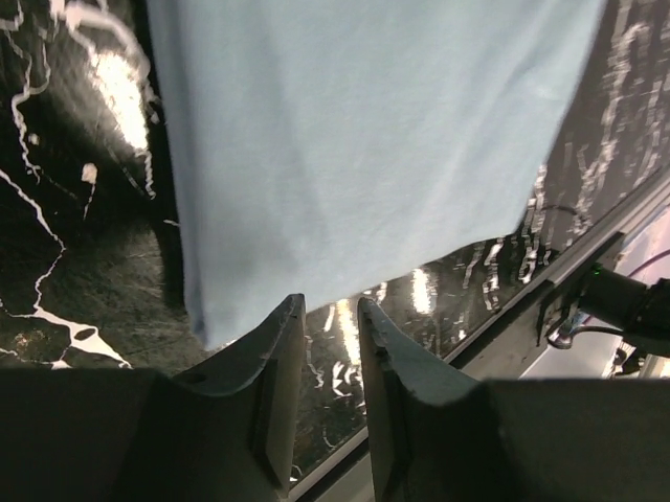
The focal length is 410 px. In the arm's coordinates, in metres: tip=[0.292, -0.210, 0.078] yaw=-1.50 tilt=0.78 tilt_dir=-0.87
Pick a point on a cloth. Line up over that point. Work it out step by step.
Cloth: at (357, 140)
Spot straight below the gripper: (263, 260)
Gap right in the picture ≈ 0.047 m
Gap up in the picture ≈ 0.050 m
Picture right, in the arm's axes = (cos(yaw), sin(yaw)) = (cos(-1.50), sin(-1.50)) = (0.071, -0.997)
Picture up, in the arm's axes = (-sin(yaw), cos(yaw)) = (0.997, 0.071)
Move = gap right × picture right + gap up × picture up = 0.047 × (0.071, -0.997) + 0.050 × (0.997, 0.071) = (0.053, -0.043) m
Target = tip + move = (0.292, -0.210) + (0.053, -0.043) = (0.345, -0.253) m
Length of the move = √(0.053² + (-0.043)²) = 0.068 m
Lined up to begin with (within 0.02 m)? 0.068 ≥ 0.02, so no
